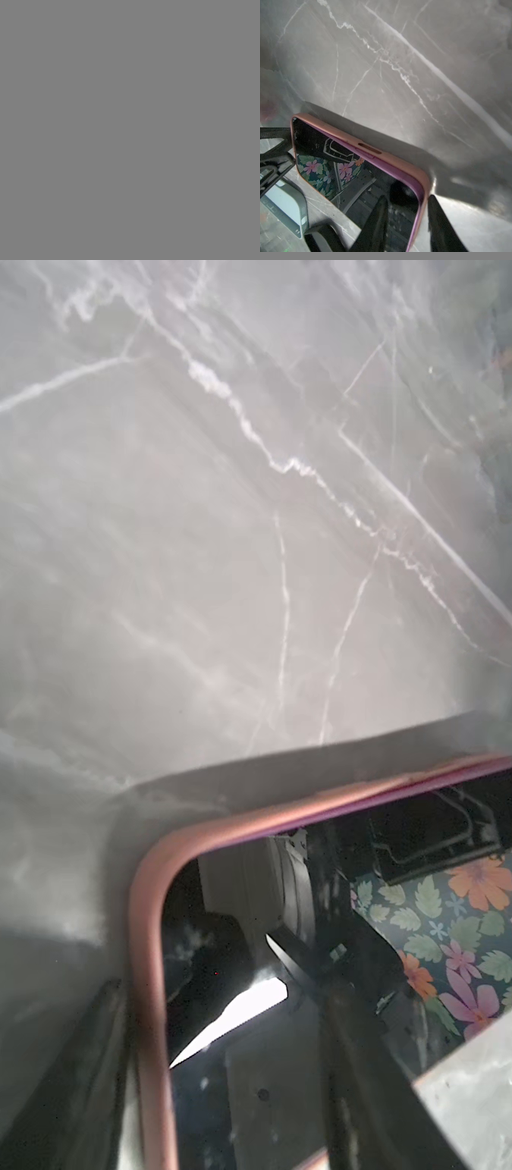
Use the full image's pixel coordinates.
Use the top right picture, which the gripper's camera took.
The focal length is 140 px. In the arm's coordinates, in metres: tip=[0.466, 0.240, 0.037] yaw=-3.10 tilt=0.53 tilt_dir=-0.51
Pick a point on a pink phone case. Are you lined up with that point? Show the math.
Pink phone case: at (361, 148)
Where the gripper would land: (413, 186)
Offset right in the picture ≈ -0.039 m
Offset up in the picture ≈ 0.028 m
Picture right, in the arm's axes = (cos(yaw), sin(yaw)) = (cos(-3.10), sin(-3.10)) = (-0.999, -0.042)
Picture up, in the arm's axes = (-sin(yaw), cos(yaw)) = (0.042, -0.999)
Move = offset right · picture right + offset up · picture up = -0.039 · (-0.999, -0.042) + 0.028 · (0.042, -0.999) = (0.040, -0.026) m
Target = tip + move = (0.466, 0.240) + (0.040, -0.026) = (0.506, 0.214) m
Distance to move = √(0.040² + (-0.026)²) = 0.048 m
Lined up (within 0.02 m)? 0.048 ≥ 0.02, so no
